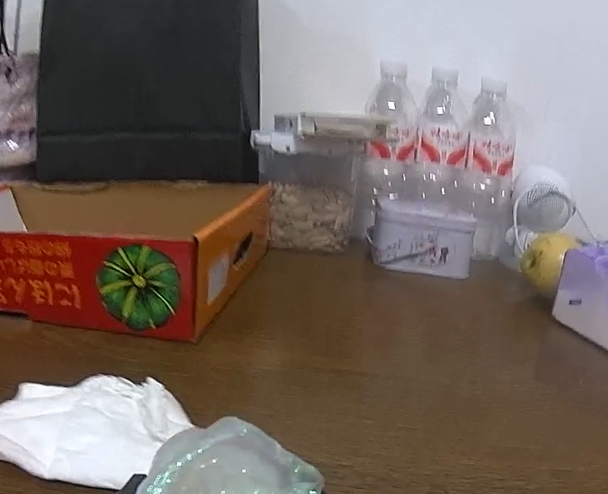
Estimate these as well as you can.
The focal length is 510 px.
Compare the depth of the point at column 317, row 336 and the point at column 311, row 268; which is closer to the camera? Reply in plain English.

Going with the point at column 317, row 336.

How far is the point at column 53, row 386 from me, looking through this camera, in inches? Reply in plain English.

Roughly 9.3 inches from the viewpoint.

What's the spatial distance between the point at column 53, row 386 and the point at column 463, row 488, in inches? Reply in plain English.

8.5 inches

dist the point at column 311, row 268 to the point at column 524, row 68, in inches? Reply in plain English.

Close to 15.5 inches.

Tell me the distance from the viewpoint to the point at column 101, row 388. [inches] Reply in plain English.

Estimated at 9.3 inches.

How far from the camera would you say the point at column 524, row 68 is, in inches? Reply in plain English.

Roughly 22.9 inches from the viewpoint.

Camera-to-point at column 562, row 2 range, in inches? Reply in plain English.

It's about 21.6 inches away.

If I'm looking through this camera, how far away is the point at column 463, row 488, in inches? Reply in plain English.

8.0 inches.

